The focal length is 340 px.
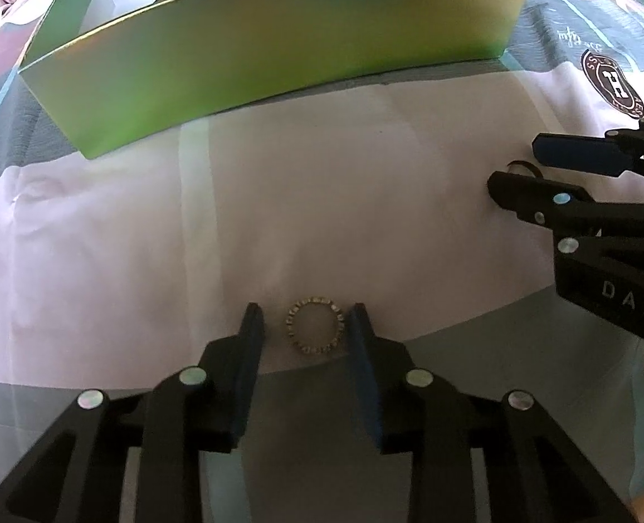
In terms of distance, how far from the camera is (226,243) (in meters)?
0.137

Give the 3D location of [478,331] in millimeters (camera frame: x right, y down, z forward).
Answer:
(63, 29, 126)

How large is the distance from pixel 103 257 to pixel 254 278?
7.3cm

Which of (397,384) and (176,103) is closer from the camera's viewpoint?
(397,384)

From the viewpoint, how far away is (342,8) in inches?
4.83

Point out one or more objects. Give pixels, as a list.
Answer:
- ring [313,332]

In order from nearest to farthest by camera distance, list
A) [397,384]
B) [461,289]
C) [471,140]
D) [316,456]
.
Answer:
[397,384], [316,456], [461,289], [471,140]

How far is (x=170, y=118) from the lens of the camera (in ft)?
0.494

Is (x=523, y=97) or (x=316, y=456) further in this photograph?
(x=523, y=97)

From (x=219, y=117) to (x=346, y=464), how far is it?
6.62 inches

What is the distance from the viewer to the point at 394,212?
5.64 inches

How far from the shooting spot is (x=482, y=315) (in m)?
0.128

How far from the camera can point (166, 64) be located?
0.394ft

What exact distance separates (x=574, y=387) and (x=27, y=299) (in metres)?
0.262

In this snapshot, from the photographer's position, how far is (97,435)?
0.184ft

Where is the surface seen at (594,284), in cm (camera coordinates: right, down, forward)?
(7.5, 0.9, 7.2)

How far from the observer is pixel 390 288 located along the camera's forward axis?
0.434ft

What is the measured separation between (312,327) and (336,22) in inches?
5.30
